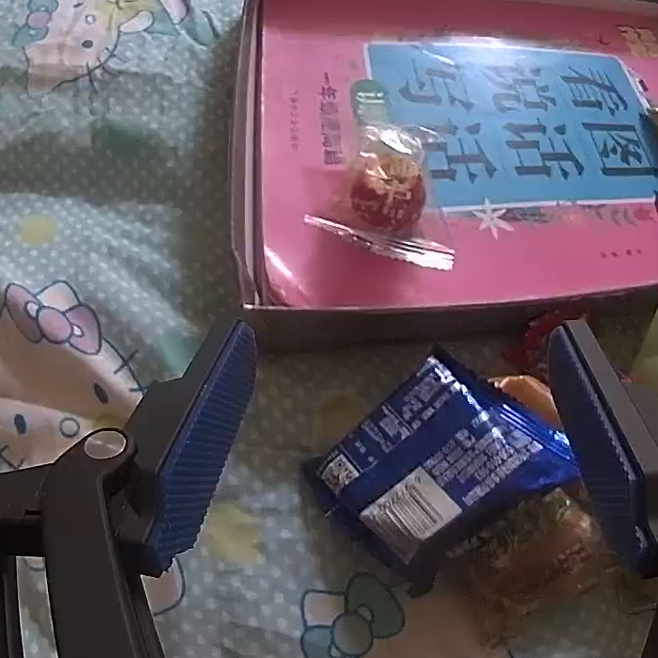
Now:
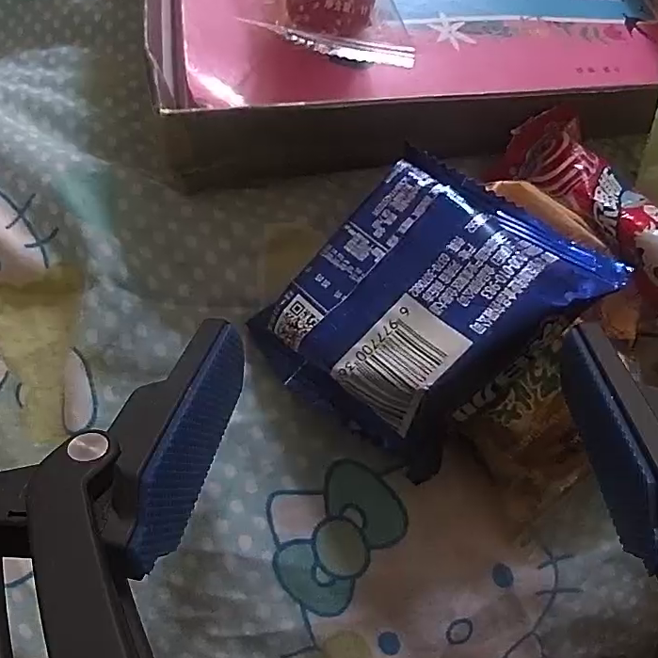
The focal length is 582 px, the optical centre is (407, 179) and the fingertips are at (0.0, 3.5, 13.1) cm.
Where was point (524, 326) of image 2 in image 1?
[504, 501]
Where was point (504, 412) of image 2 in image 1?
[486, 553]
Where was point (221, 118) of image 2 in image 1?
[292, 315]
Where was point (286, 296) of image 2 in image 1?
[332, 454]
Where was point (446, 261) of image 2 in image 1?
[453, 446]
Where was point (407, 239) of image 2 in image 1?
[426, 424]
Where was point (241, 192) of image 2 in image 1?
[303, 357]
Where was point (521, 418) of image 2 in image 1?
[500, 559]
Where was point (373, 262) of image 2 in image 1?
[400, 438]
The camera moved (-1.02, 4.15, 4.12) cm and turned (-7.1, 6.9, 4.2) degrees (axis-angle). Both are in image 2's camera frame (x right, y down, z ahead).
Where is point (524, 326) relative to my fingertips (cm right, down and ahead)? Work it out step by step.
In image 1: (504, 501)
Lens distortion: too large to triangulate
Estimated depth ≈ 12.3 cm
Right of the camera ≈ 2.6 cm
Down from the camera ≈ 3.2 cm
From the fingertips = (right, down, depth) − fingertips = (2.6, 3.2, 12.3) − (0.0, 3.5, 13.1) = (2.6, -0.3, -0.8) cm
Between the fingers? maybe
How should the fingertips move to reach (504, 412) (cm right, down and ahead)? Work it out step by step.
In image 1: (486, 553)
Lens distortion: too large to triangulate
Estimated depth ≈ 13.5 cm
Right of the camera ≈ 2.4 cm
Down from the camera ≈ 5.8 cm
From the fingertips = (right, down, depth) − fingertips = (2.4, 5.8, 13.5) − (0.0, 3.5, 13.1) = (2.4, 2.3, 0.4) cm
Between the fingers? no
